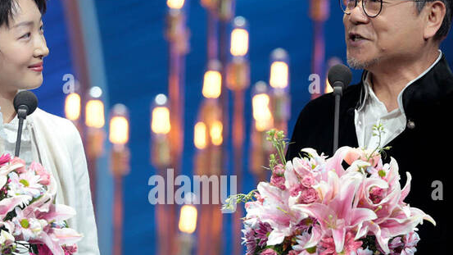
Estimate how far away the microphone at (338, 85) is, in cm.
281.6
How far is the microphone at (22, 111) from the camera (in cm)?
295.9
